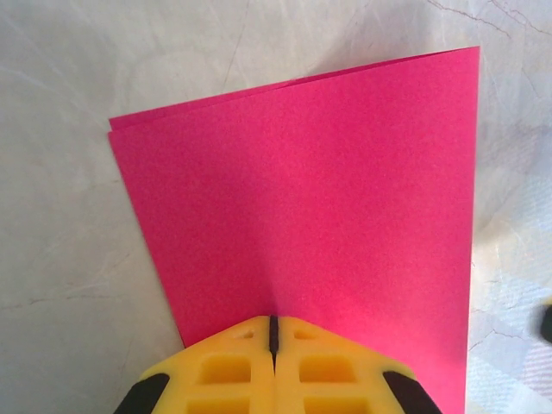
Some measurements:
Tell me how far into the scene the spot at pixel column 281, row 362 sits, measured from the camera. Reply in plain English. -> It's about 6.7 cm away.
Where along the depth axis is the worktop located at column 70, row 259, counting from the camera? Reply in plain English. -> About 6.0 cm.
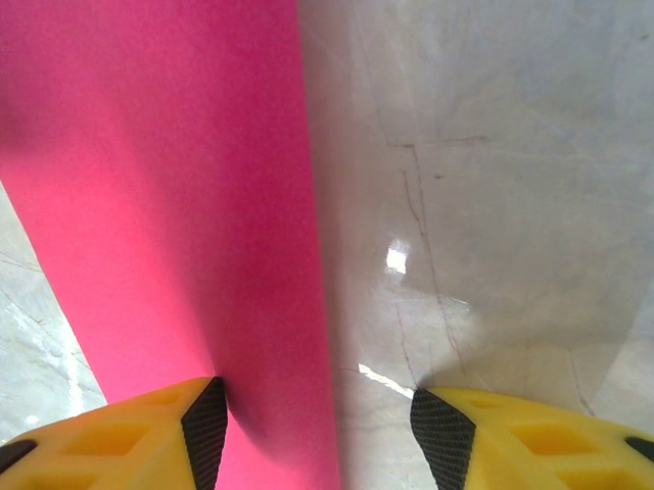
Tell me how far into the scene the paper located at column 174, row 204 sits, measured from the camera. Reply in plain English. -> It's about 7.8 cm away.
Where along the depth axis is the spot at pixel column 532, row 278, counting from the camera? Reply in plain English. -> About 6.6 cm.
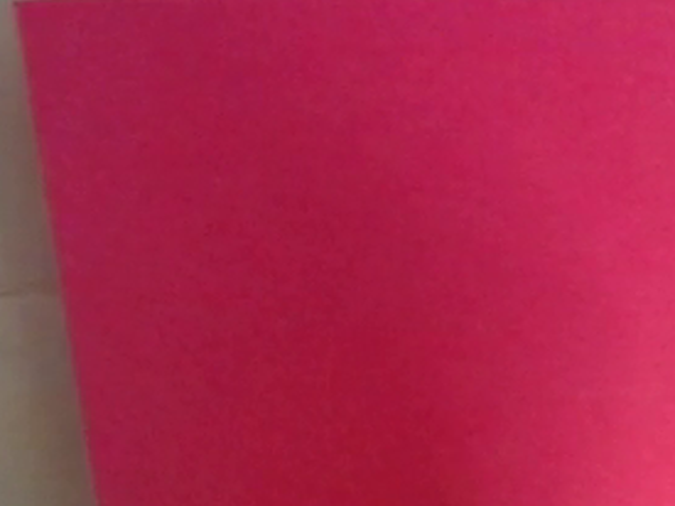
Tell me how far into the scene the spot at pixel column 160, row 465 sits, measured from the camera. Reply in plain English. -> It's about 8.2 cm away.
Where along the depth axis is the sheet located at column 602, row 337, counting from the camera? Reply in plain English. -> About 7.9 cm.
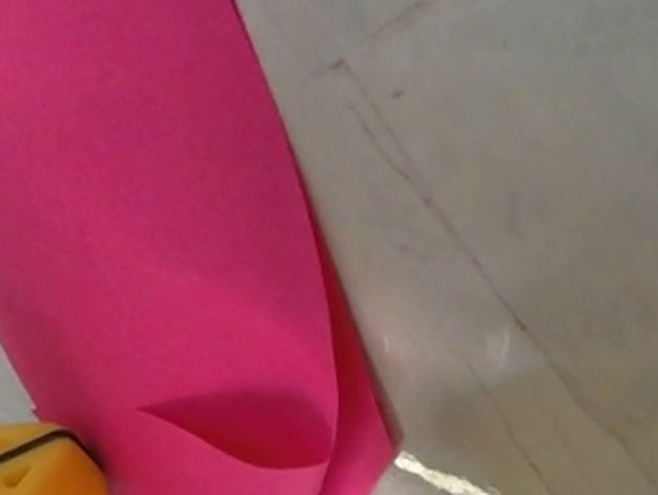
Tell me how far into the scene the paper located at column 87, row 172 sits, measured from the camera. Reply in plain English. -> It's about 11.2 cm away.
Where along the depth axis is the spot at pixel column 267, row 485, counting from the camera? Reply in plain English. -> About 11.6 cm.
